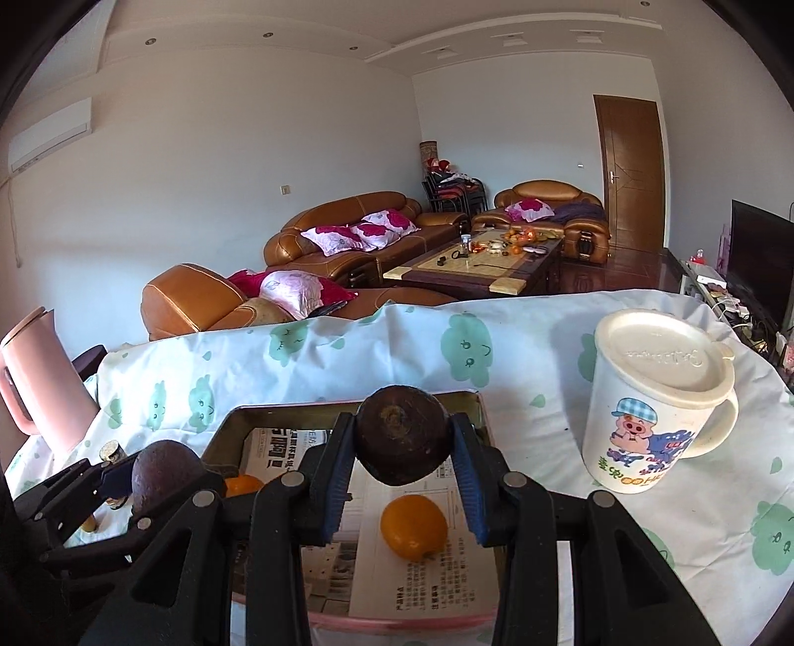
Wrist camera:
### If a robot used the white lidded mug's position as its estimate of where the smaller dark brown fruit located at column 403, row 435 is, which way would that estimate be off in the image, right or left?
right

### Suppose the image is mirrored top-to-bottom; is the white lidded mug then positioned higher in it than the orange fruit located at column 413, row 528?
no

### Which of the white lidded mug or the orange fruit located at column 413, row 528 has the larger y coordinate if y increases downward in the image?
the orange fruit

### Sweeping the white lidded mug closer to the orange fruit located at column 413, row 528: fingers go on which side of the white lidded mug, right or left, in the camera view?
right

